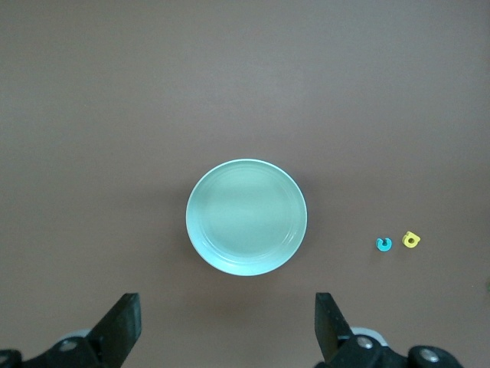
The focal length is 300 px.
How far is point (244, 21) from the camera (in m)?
0.456
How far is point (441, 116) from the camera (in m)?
0.485
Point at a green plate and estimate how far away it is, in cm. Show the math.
Pixel: (246, 215)
Endpoints: (186, 217), (306, 217)
Size in the image = 306 - 186 = 120 px
True size ≈ 19.7 cm
Distance = focal length * true size / size in the image = 300 * 19.7 / 120 = 49.2 cm
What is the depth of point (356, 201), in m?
0.509
